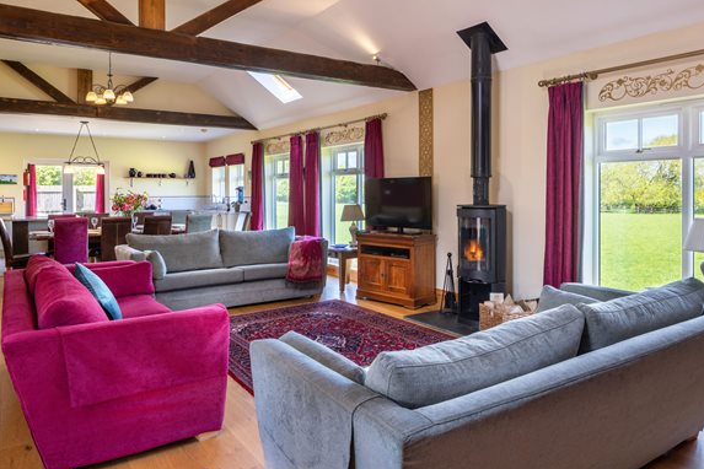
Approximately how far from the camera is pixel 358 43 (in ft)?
19.4

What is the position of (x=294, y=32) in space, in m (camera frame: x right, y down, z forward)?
(-0.74, -2.60, 6.46)

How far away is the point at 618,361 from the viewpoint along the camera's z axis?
5.78 feet

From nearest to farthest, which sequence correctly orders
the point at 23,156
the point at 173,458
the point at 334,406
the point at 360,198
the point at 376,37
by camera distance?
the point at 334,406 < the point at 173,458 < the point at 376,37 < the point at 360,198 < the point at 23,156

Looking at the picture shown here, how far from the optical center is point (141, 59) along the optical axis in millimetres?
7956

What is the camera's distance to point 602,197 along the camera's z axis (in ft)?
15.3

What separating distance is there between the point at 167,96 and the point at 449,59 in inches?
239

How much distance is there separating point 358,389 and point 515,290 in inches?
162

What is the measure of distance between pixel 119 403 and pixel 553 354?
6.32ft

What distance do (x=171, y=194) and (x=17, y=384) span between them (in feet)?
35.7

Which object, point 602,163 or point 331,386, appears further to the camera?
point 602,163

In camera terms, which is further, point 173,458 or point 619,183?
point 619,183

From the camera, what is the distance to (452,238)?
5866 millimetres

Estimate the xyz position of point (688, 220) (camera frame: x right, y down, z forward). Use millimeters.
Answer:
(2720, -114, 4082)

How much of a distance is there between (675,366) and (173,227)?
741 centimetres

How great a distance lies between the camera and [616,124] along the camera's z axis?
178 inches

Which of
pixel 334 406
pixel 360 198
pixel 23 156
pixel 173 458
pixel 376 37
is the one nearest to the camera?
pixel 334 406

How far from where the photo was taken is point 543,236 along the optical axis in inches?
193

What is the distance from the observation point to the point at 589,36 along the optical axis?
171 inches

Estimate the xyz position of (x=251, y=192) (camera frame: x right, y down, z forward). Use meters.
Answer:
(-2.06, -0.87, 10.26)

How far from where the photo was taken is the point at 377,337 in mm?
4483

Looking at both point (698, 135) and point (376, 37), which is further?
point (376, 37)

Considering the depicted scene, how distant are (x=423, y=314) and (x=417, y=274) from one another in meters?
0.54
